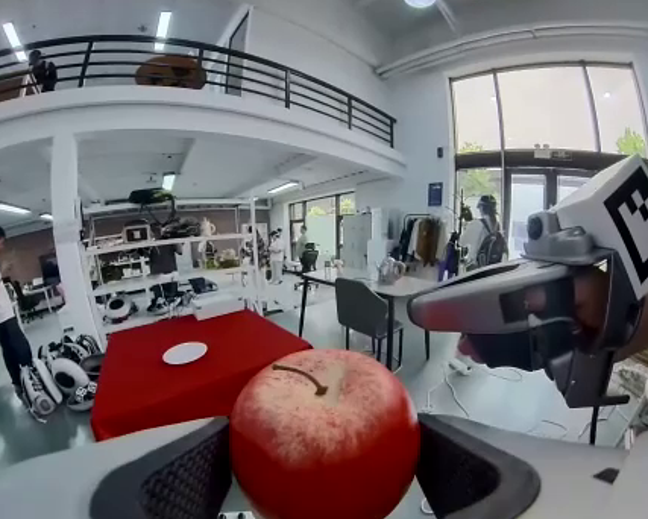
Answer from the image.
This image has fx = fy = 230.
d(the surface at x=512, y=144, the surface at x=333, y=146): 3.26 m
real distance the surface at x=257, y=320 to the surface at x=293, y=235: 5.51 m
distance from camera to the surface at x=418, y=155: 4.55 m
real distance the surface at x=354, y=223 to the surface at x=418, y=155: 2.03 m
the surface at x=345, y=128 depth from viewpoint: 3.62 m
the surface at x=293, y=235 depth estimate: 6.41 m
